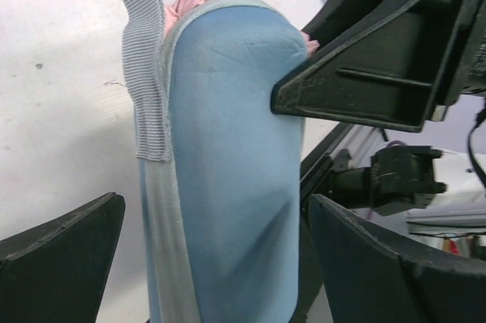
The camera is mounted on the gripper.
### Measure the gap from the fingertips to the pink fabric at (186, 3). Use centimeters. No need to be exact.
Roughly 9 cm.

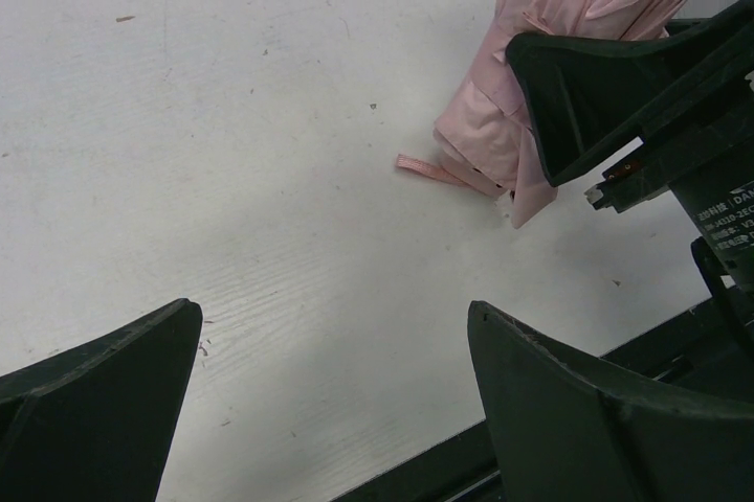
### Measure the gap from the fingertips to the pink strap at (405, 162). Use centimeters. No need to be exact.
Roughly 19 cm.

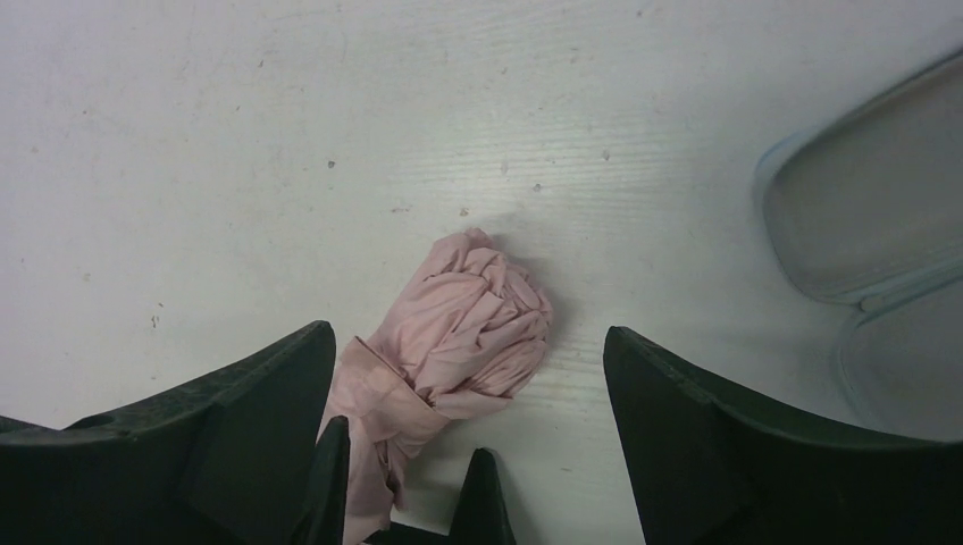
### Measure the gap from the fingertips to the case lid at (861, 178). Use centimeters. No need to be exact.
Roughly 18 cm.

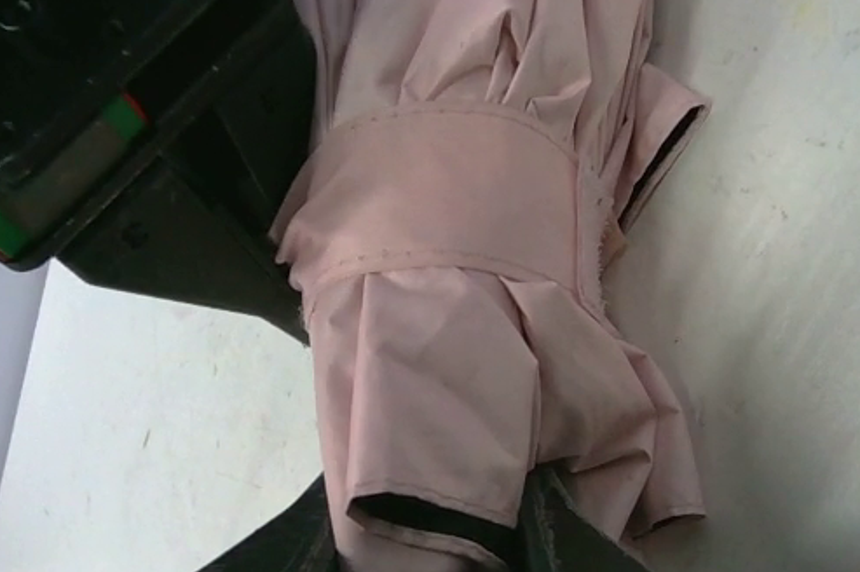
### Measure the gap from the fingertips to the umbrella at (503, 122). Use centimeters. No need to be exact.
Roughly 6 cm.

